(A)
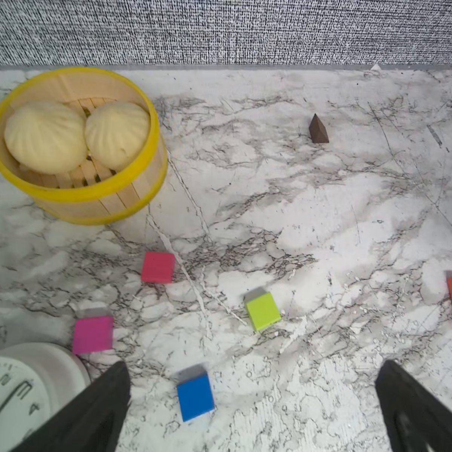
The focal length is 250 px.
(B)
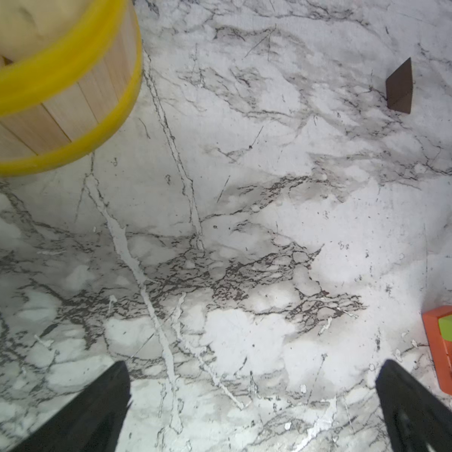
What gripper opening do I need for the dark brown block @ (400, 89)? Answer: roughly 26 millimeters
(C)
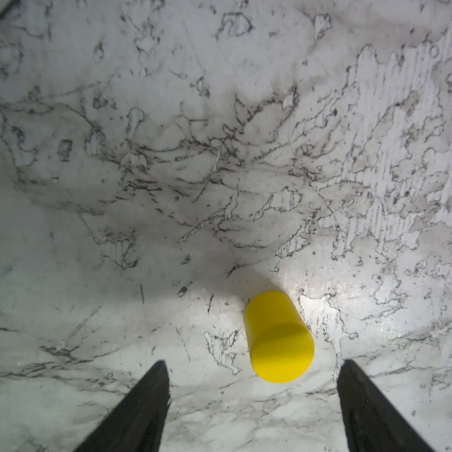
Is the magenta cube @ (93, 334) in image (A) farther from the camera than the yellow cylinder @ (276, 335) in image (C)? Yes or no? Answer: yes
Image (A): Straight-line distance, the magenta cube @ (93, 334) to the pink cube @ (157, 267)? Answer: roughly 82 millimeters
